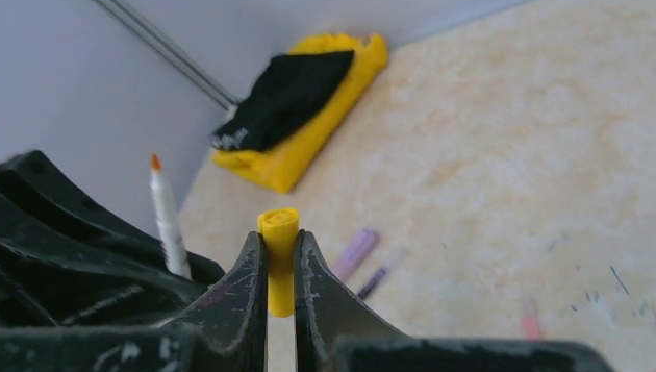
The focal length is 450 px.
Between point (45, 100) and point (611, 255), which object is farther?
point (45, 100)

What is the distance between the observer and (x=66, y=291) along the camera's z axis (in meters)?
0.217

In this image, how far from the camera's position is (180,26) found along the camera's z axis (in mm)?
878

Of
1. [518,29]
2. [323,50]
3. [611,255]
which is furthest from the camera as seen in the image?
[323,50]

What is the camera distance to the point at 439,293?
1.448ft

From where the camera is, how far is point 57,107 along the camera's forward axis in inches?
30.44

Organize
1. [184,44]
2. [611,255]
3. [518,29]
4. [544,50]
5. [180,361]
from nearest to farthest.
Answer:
[180,361] → [611,255] → [544,50] → [518,29] → [184,44]

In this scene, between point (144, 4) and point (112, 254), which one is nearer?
point (112, 254)

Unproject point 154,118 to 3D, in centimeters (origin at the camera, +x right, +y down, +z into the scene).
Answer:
(-36.0, -14.1, 90.9)

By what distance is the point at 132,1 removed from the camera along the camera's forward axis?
852 mm

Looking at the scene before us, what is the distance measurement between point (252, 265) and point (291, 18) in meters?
0.738

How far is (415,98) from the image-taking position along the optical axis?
621 mm

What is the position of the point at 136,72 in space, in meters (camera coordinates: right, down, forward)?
(-0.391, -0.232, 0.889)

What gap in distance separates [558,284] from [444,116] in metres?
0.256

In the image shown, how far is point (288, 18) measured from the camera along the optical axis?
2.553 ft

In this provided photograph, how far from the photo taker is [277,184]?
0.655m

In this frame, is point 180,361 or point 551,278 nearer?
point 180,361

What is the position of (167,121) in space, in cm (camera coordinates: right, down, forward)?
(-34.1, -13.7, 93.0)

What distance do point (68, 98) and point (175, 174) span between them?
9.89 inches

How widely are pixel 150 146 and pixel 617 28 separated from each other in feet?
2.589

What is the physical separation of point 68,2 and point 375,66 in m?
0.589

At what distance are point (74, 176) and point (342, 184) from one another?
50.9cm

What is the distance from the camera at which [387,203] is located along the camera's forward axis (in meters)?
0.546
